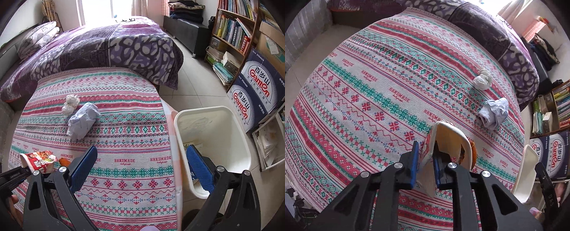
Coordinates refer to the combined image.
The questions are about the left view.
In this image, the depth of the bin near 212,147 is roughly 0.366 m.
The camera sees the tablecloth near 114,124 at a depth of 0.242 m.
The tablecloth near 114,124 and the bed near 100,48 sit about 0.345 m from each other.
Along the camera's viewing axis, the bed near 100,48 is 0.367 m out.
The distance between the lens and the tissue wad near 71,104 is 0.242 m.
Looking through the camera, the paper ball near 83,120 is about 0.202 m away.
